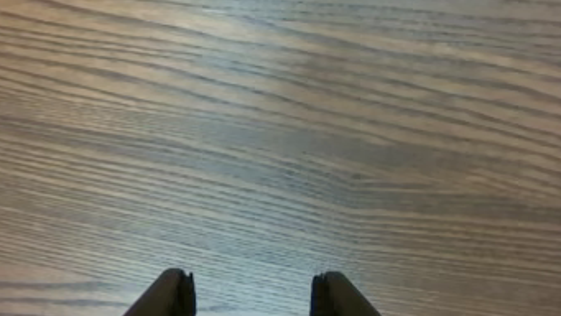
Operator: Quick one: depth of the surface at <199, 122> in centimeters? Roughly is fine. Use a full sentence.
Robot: From where the picture was taken, the surface at <199, 122> is about 28 centimetres away.
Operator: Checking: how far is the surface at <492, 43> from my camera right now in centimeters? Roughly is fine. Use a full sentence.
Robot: Relative to the camera, the surface at <492, 43> sits at a depth of 26 centimetres.
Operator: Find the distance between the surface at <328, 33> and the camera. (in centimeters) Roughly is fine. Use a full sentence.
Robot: The surface at <328, 33> lies at roughly 26 centimetres from the camera.
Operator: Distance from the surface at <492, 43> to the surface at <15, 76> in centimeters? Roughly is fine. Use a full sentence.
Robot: The surface at <15, 76> and the surface at <492, 43> are 25 centimetres apart.
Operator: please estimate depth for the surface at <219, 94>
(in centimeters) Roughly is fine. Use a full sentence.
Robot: From the look of it, the surface at <219, 94> is 28 centimetres from the camera.
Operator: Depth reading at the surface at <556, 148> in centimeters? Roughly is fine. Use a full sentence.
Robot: In camera coordinates, the surface at <556, 148> has a depth of 28 centimetres.
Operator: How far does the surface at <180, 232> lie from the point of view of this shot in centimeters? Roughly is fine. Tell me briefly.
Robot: The surface at <180, 232> is at a depth of 30 centimetres.
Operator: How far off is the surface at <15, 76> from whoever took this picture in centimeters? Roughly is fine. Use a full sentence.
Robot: The surface at <15, 76> has a depth from the camera of 28 centimetres.
